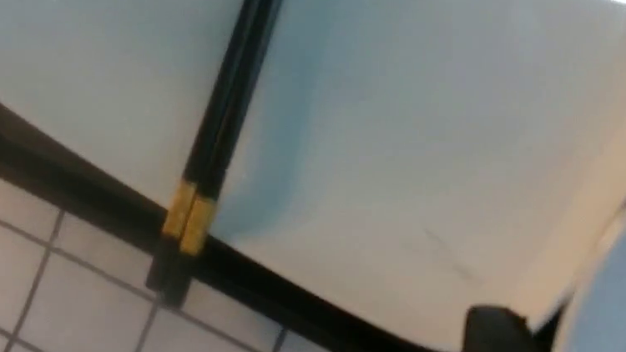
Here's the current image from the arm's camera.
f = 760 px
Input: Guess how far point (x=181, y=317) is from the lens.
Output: The depth is 28.6 centimetres.
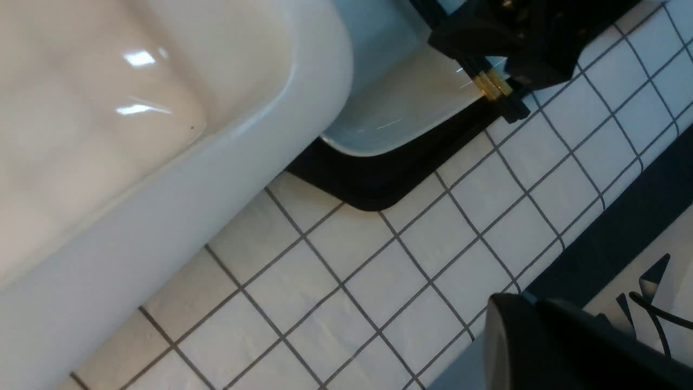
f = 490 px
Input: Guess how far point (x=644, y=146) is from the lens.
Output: The depth is 37.6 centimetres.
